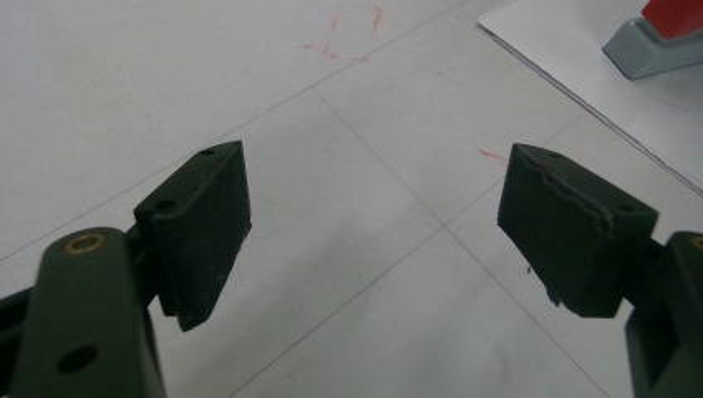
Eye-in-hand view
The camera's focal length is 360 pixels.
1. Estimate depth: the paper at x=572, y=57.
1: 313 millimetres
2: 183 millimetres
3: 106 millimetres
4: 537 millimetres
2
2. Find the distance between the surface at x=562, y=171 and the paper at x=572, y=57.
1: 510 millimetres
2: 133 millimetres
3: 998 millimetres
4: 261 millimetres
2
3. What's the depth of the surface at x=562, y=171 in this frame?
1: 144 millimetres
2: 85 millimetres
2
4. From where the camera is, is the surface at x=398, y=279 the more distant one compared to the surface at x=397, y=93?
1: Yes
2: No
2
